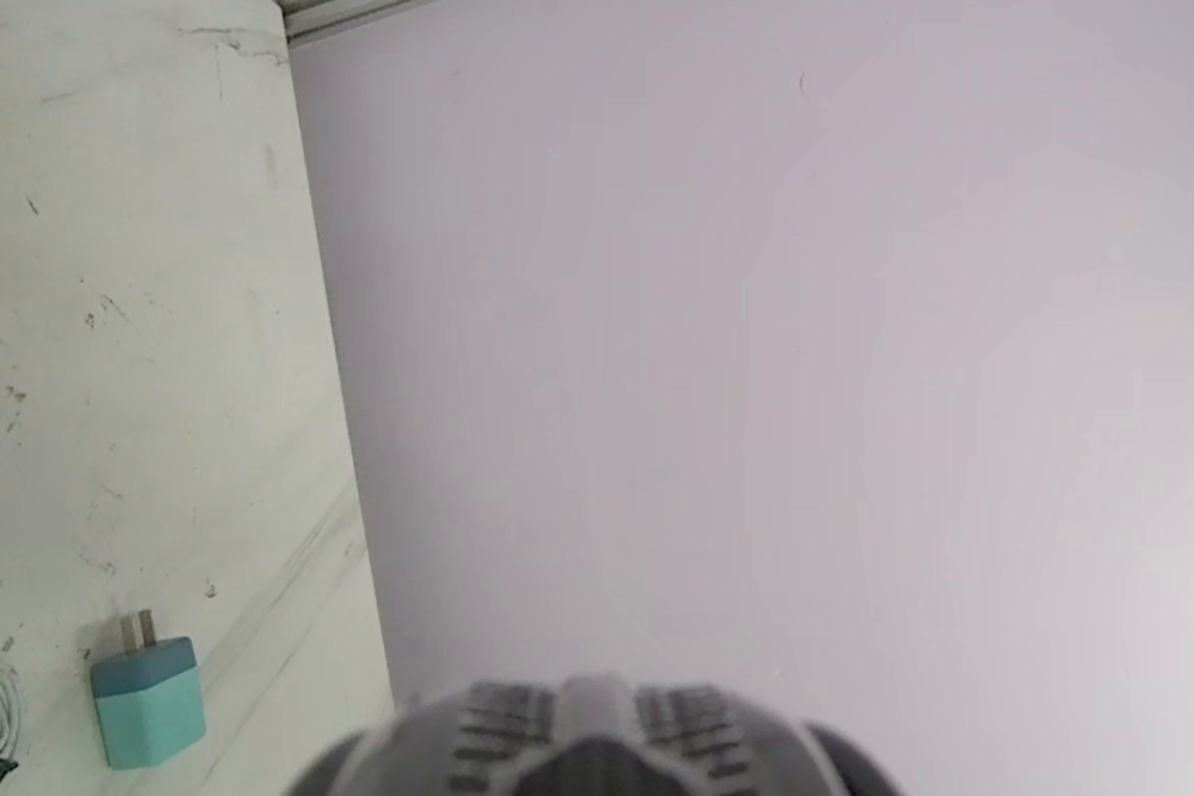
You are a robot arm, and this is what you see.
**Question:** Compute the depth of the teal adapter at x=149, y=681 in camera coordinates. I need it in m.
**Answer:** 0.420 m

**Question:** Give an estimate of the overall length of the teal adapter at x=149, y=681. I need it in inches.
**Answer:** 2.5 in

